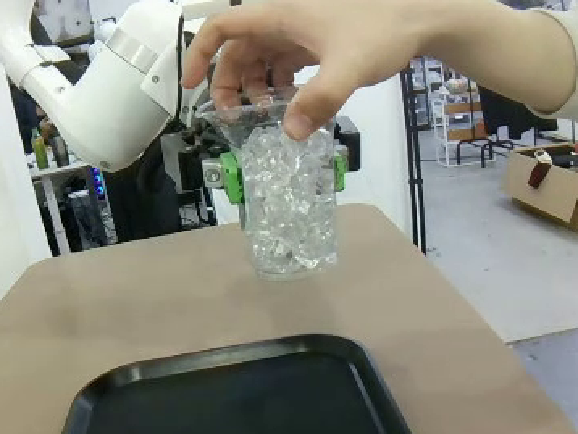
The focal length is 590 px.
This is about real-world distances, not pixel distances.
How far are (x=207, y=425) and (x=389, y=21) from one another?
12.36 inches

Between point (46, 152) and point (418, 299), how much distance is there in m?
3.005

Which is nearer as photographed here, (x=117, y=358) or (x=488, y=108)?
(x=117, y=358)

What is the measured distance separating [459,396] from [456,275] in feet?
8.429

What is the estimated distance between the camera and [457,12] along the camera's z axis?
327 mm

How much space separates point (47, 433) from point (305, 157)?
0.320 metres

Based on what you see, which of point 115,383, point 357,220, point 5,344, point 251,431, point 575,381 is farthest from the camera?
point 575,381

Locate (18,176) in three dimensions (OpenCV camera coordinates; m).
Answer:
(-0.931, -0.159, 1.896)

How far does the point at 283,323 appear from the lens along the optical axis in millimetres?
577

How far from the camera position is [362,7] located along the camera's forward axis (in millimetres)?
318

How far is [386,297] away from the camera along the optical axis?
591 mm

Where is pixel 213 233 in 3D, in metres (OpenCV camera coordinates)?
(-0.116, 0.024, 0.913)

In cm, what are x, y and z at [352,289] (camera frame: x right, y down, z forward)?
(6.9, 7.7, 62.8)

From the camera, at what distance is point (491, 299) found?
2.552 metres

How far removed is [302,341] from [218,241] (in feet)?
1.261

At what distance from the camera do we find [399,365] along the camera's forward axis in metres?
0.468

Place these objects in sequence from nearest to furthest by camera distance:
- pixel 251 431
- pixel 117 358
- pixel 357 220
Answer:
pixel 251 431
pixel 117 358
pixel 357 220

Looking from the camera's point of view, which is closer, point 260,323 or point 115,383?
point 115,383

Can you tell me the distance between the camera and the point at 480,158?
5100 mm

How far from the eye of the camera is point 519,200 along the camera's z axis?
3817 mm

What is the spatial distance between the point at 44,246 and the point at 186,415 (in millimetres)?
1795

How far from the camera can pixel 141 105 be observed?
587 millimetres
